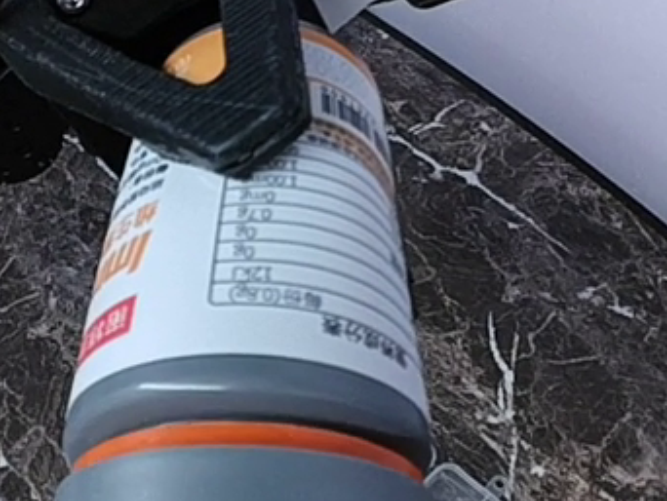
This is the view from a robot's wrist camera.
[request] Who's closer to the camera, the point at [566, 192] or the point at [229, 131]?
[reply] the point at [229, 131]
[request] Please report the distance between the lens and the point at [529, 355]. (Unit: centimetres)
[reply] approx. 41.8 cm
[request] Which of the point at [523, 289] and the point at [156, 213] is at the front, depth-wise?
[reply] the point at [156, 213]
[request] What depth would a depth sensor at the camera report for the point at [221, 285]? (Unit: centimetres)
[reply] approx. 8.1 cm
[request] how far is the point at [221, 285] from the point at [156, 213] in real life
(Unit: centimetres)
[reply] approx. 2.0 cm
